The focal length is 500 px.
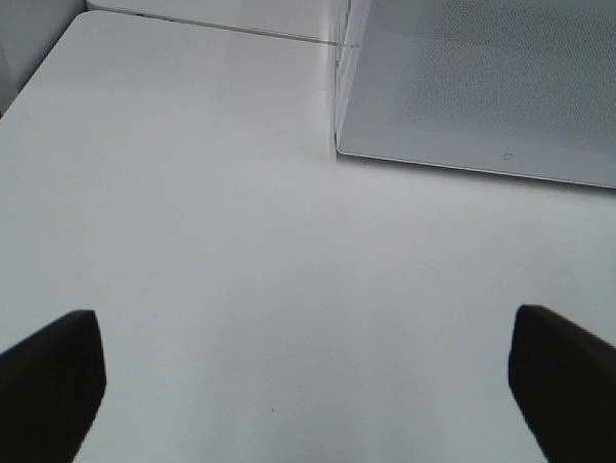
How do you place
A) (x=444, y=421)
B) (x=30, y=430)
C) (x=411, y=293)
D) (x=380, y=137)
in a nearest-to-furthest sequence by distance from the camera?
(x=30, y=430), (x=444, y=421), (x=411, y=293), (x=380, y=137)

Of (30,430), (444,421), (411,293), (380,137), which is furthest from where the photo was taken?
(380,137)

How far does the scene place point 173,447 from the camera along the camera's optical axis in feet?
1.063

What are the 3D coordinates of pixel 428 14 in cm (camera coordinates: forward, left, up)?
(38.3, -9.2, 16.6)

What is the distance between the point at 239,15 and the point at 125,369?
0.508 metres

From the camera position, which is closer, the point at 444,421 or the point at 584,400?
the point at 584,400

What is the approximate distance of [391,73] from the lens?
424 millimetres

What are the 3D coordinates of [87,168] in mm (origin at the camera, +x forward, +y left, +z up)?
(473, 206, 59)

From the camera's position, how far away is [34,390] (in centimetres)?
9.3

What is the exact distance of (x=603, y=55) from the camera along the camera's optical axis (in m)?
0.399

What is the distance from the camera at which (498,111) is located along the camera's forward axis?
44.5 cm

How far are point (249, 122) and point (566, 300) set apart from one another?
0.347 meters

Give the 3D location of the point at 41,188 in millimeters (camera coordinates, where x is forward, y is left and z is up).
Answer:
(451, 236, 38)

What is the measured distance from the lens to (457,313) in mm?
403

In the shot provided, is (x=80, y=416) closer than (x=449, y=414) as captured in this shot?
Yes

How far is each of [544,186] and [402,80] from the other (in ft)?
0.642

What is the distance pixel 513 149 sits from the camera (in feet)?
1.564

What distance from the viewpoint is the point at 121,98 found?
0.545 meters

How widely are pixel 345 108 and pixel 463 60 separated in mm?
108

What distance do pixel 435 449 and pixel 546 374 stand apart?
261 millimetres

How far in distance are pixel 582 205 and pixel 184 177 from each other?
387 mm

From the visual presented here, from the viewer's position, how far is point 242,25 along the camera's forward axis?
2.184 ft
